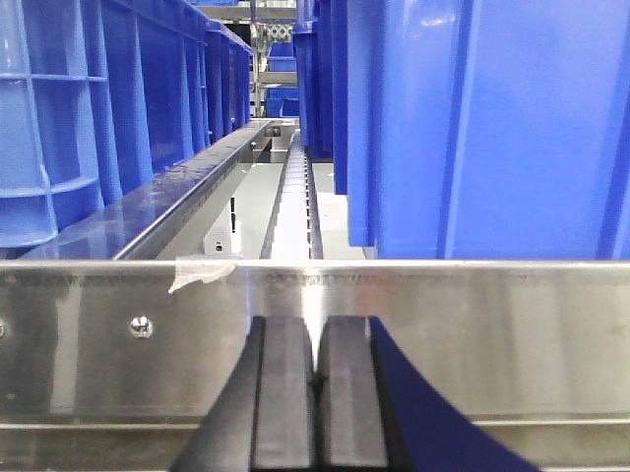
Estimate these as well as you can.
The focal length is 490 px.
(1) Estimate the camera's range to the rail at [492, 335].
Solution: 203 mm
(2) Say which is more distant from the camera: the spot at [332, 388] or the blue bin at [482, 129].
Solution: the blue bin at [482, 129]
(3) What's the distance from my viewpoint to the spot at [395, 82]?
Solution: 188 mm
